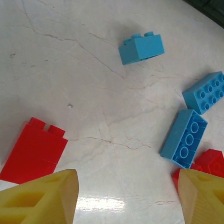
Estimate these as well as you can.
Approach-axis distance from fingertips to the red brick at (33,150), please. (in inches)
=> 1.5
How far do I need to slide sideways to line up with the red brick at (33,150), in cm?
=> 6.5 to the left
